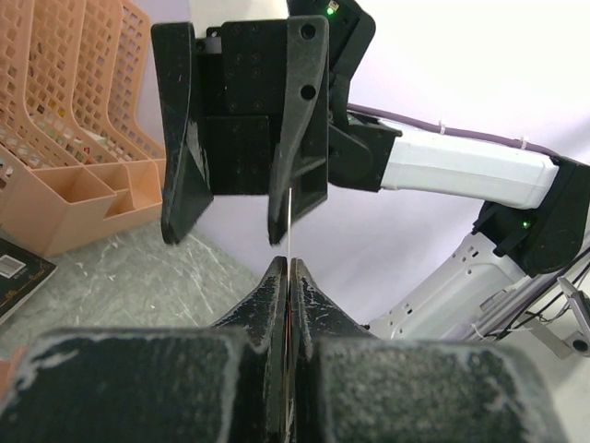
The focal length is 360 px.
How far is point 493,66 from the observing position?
1.969 feet

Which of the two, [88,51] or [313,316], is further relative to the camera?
[88,51]

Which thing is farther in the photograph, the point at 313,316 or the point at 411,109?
the point at 411,109

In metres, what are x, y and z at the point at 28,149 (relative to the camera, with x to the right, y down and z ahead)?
(-0.375, -0.104, 0.504)

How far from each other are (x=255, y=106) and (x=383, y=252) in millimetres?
582

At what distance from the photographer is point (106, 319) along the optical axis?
0.43m

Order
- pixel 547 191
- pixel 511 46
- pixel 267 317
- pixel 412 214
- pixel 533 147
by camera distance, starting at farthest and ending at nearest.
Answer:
pixel 412 214 > pixel 511 46 > pixel 533 147 > pixel 547 191 > pixel 267 317

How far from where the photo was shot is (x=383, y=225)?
726 mm

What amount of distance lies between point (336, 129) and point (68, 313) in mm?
355

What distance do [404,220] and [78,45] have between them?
630 millimetres

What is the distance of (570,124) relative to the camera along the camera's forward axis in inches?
23.92

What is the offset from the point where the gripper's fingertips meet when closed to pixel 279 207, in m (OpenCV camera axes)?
(-0.007, -0.026, 0.007)

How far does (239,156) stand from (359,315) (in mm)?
652

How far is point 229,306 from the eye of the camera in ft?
1.97

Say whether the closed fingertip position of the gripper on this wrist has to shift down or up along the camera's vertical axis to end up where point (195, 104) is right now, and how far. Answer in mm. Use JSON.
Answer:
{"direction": "up", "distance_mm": 83}

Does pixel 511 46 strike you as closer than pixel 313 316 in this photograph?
No

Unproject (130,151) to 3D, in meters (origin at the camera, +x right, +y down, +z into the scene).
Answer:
(-0.293, -0.129, 0.642)

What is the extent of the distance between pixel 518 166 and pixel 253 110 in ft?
0.88

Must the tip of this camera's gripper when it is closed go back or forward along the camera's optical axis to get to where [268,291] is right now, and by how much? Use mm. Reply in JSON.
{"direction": "back", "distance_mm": 40}

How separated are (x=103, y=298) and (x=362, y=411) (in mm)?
490

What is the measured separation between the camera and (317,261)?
2.531ft

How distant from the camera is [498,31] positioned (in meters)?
0.58

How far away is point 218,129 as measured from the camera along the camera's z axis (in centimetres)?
21.9

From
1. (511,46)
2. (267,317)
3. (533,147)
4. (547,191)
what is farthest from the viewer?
(511,46)

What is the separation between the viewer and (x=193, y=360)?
0.107 ft

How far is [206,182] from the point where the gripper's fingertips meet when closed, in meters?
0.09

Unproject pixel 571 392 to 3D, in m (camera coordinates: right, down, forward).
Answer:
(0.610, 0.372, 0.787)
